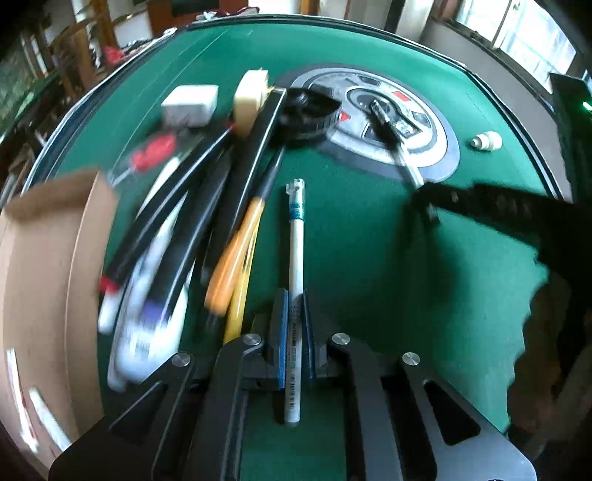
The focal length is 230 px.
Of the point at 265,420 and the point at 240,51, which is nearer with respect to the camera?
the point at 265,420

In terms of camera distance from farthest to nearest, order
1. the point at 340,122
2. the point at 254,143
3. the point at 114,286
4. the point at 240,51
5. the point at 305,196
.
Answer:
1. the point at 240,51
2. the point at 340,122
3. the point at 305,196
4. the point at 254,143
5. the point at 114,286

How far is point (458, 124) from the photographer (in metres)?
0.228

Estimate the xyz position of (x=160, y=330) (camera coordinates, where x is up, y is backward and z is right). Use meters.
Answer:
(-0.040, -0.087, -0.061)

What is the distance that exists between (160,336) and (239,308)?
0.148ft

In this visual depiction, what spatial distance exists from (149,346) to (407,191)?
8.02 inches

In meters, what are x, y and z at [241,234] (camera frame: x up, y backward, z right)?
(0.005, -0.125, -0.029)

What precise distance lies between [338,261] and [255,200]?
0.209 ft

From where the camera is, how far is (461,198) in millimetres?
107

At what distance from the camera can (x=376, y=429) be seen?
0.131 feet

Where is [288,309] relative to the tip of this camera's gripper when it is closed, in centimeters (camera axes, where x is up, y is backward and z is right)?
(0.1, 1.5, -0.2)

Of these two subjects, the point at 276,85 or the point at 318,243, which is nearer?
the point at 318,243

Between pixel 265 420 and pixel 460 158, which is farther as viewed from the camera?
pixel 460 158

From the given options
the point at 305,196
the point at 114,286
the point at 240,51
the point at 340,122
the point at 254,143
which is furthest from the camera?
the point at 240,51

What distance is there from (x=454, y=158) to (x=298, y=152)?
177mm

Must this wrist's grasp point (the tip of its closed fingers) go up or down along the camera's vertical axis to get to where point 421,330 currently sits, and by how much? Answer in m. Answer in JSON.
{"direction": "down", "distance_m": 0.023}

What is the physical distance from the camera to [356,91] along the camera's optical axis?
223 mm

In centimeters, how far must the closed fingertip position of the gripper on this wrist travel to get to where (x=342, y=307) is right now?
3.0

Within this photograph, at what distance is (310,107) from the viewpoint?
6.44 inches

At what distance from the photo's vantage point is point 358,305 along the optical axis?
0.133m

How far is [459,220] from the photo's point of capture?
0.162 meters

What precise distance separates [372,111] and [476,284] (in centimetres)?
19.9

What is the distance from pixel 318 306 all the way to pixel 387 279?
6.3 cm

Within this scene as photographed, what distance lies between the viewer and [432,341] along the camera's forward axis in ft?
0.408

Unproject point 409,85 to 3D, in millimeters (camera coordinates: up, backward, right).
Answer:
(241, -254, 178)

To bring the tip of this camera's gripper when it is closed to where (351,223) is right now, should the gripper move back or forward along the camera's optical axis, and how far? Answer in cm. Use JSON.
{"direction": "forward", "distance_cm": 2.4}

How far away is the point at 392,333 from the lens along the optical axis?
0.126 metres
